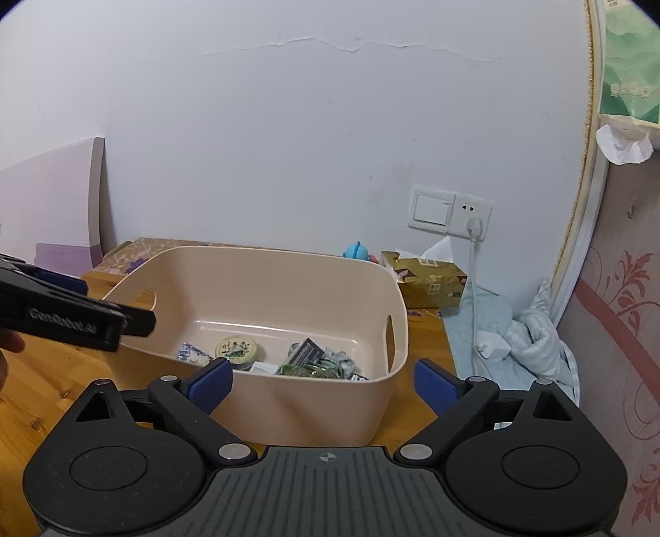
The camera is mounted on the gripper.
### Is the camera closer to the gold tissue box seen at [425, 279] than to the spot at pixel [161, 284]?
Nope

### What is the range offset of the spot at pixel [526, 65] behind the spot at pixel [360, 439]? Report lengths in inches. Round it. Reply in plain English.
Subtracting the depth of the spot at pixel [360, 439] from that of the spot at pixel [526, 65] gives 6 inches.

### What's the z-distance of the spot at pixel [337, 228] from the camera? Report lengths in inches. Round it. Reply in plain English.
The z-distance from the camera to the spot at pixel [337, 228] is 25 inches.

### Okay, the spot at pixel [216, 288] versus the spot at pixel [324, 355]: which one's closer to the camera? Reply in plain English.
Out of the spot at pixel [216, 288] and the spot at pixel [324, 355], closest to the camera is the spot at pixel [324, 355].

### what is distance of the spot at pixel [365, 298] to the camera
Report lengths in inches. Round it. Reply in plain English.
From the lens, the spot at pixel [365, 298] is about 15 inches away.

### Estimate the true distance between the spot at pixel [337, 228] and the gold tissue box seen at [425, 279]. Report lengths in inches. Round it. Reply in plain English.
Between the spot at pixel [337, 228] and the gold tissue box seen at [425, 279], the distance is 9 inches.

